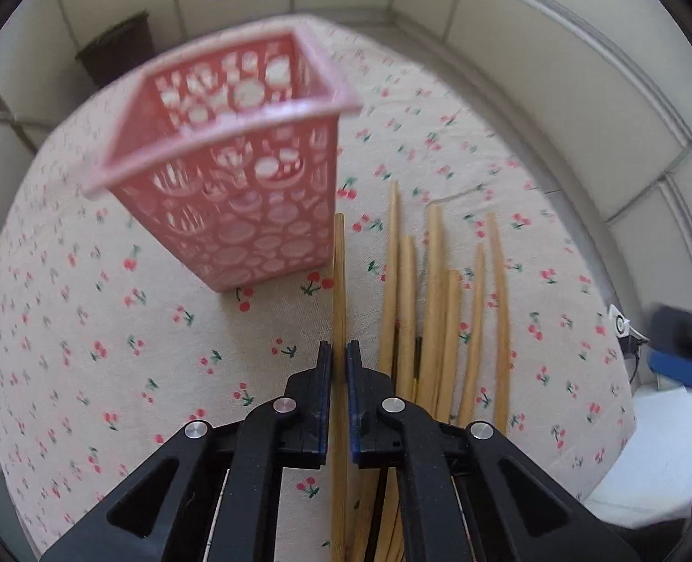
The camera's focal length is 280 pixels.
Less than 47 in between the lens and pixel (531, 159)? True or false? true
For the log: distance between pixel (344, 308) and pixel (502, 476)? 3.9 in
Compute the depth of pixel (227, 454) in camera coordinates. 2.5 in
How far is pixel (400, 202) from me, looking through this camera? 6.2 in
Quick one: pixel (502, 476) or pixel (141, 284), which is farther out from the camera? pixel (141, 284)
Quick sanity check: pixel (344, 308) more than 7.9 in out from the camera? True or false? false
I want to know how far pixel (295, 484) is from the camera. 4.2 in
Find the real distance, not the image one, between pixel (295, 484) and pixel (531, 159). 29.9 in
